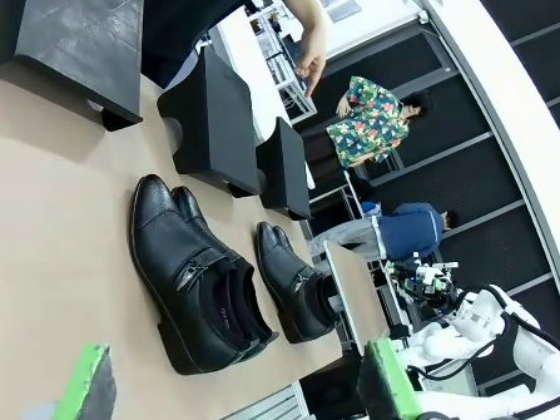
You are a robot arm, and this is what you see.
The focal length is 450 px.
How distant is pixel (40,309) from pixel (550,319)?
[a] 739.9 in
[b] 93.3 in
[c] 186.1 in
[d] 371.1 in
[c]
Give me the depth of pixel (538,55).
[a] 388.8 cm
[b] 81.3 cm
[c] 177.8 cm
[a]
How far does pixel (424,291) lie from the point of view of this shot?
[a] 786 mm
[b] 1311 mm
[b]
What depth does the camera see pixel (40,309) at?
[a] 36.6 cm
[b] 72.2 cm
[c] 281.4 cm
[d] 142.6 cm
[a]
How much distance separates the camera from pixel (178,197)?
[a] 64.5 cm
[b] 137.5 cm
[a]
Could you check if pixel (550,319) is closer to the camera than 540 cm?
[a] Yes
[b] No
[a]
